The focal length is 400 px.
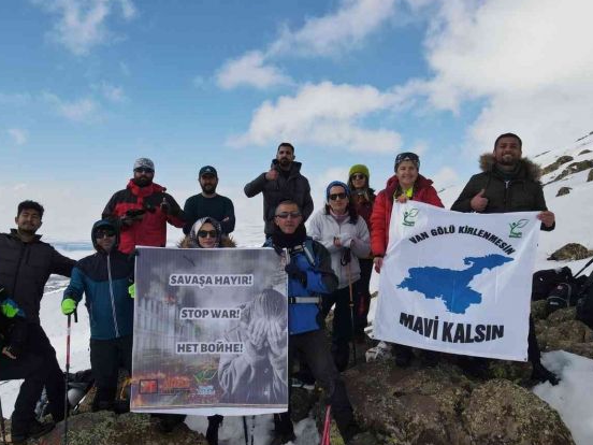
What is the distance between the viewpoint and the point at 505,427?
473 cm

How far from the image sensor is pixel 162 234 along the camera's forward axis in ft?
24.2

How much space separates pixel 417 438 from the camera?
195 inches

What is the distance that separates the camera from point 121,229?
22.6 ft

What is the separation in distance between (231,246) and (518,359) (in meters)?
4.08

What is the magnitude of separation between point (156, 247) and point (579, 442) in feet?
18.4

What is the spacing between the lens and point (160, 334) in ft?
16.7

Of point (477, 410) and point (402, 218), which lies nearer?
point (477, 410)

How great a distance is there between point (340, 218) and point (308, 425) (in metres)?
2.99

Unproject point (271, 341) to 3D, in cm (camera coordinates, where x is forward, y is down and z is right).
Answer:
(507, 153, -33)

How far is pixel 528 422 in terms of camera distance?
465 centimetres

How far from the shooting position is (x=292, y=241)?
5.35 meters

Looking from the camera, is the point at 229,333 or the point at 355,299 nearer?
the point at 229,333

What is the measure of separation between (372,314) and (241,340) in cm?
863

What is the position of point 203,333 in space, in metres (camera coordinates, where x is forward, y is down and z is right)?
(5.14, 1.47, -1.23)

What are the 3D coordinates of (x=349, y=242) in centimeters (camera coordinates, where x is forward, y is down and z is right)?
(602, 30, 78)

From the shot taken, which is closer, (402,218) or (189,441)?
(189,441)

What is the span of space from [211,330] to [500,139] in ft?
15.9

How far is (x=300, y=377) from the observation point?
20.1 ft

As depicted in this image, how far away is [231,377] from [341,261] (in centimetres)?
232

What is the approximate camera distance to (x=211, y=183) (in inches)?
298
